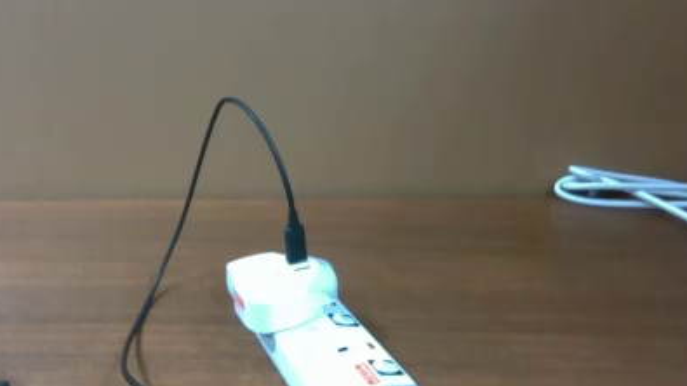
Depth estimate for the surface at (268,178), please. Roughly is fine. Roughly 64cm.
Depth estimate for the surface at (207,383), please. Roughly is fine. Roughly 36cm.
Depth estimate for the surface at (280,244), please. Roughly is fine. Roughly 54cm.
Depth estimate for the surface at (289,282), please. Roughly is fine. Roughly 37cm.
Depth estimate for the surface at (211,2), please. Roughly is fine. Roughly 56cm.
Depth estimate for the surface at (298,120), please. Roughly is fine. Roughly 62cm.
